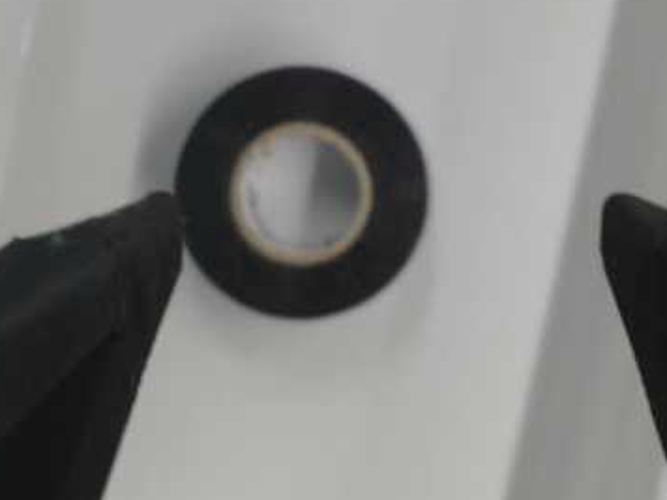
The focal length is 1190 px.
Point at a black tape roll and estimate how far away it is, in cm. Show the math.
Position in the image: (323, 102)
Edges: (278, 69), (327, 313)
Span in pixels = √((327 - 278)² + (313 - 69)²) = 249 px
True span ≈ 6.6 cm
Depth = focal length · true span / span in pixels = 1190 · 6.6 / 249 = 31.5 cm
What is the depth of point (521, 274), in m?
0.33
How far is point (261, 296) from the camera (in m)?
0.32
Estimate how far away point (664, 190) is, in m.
0.32
